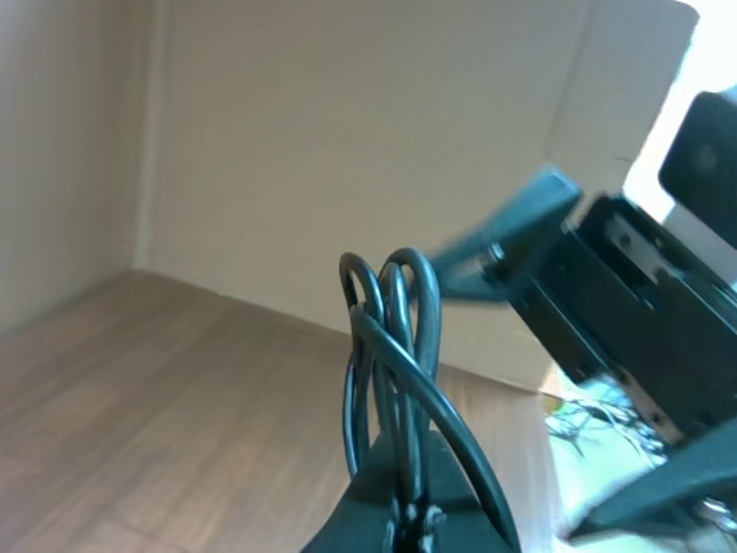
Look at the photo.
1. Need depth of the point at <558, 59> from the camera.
27.7 in
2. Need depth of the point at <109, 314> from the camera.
32.7 in
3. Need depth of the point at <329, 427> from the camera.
27.5 in
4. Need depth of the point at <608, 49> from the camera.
26.8 in
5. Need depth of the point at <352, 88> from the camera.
31.0 in
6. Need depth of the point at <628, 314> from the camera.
7.3 in
